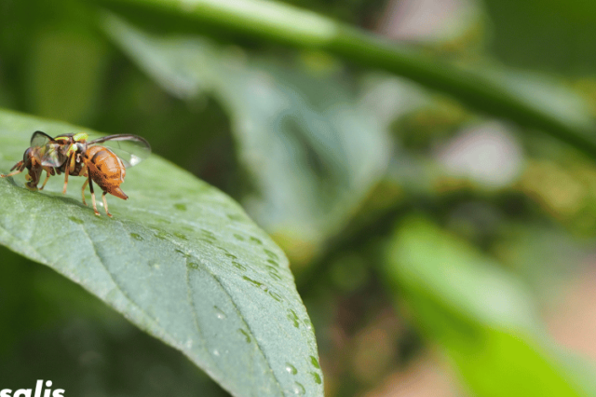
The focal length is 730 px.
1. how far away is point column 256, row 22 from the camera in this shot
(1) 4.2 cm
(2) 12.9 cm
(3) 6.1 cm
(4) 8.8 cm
3
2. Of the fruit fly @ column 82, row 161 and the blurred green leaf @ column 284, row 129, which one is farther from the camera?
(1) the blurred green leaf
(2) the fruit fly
1
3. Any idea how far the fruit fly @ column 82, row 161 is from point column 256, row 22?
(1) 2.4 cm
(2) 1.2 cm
1
